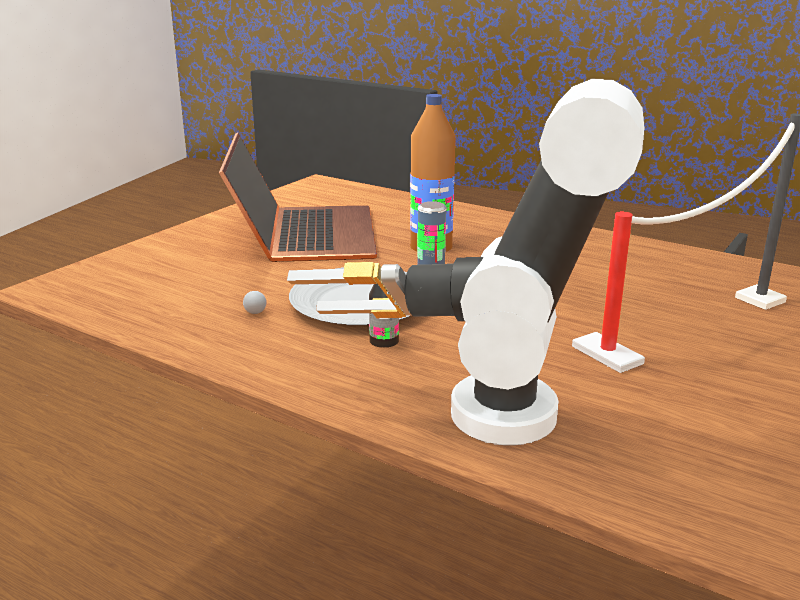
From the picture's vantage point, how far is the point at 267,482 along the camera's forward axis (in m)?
2.276

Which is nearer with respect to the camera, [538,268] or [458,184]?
[538,268]

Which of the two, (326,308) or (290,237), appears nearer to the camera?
(326,308)

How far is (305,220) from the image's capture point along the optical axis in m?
1.840

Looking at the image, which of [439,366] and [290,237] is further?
[290,237]

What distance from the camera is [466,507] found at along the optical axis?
7.150ft

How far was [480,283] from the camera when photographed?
3.267 feet

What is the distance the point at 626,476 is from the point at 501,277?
11.34 inches

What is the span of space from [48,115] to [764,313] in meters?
3.847

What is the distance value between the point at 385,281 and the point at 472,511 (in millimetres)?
1276

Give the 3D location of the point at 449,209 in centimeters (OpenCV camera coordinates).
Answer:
(10.0, -18.2, 166.8)

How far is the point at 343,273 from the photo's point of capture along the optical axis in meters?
1.054

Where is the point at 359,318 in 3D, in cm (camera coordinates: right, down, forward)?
(-6.9, 3.1, 140.3)

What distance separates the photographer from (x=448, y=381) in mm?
1218

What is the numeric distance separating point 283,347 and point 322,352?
0.215 ft

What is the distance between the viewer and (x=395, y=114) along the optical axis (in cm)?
304.4

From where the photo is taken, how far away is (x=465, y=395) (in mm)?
1114

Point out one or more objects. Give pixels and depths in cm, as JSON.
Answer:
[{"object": "can", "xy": [431, 233], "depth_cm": 154.5}, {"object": "bottle", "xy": [432, 166], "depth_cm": 161.6}]
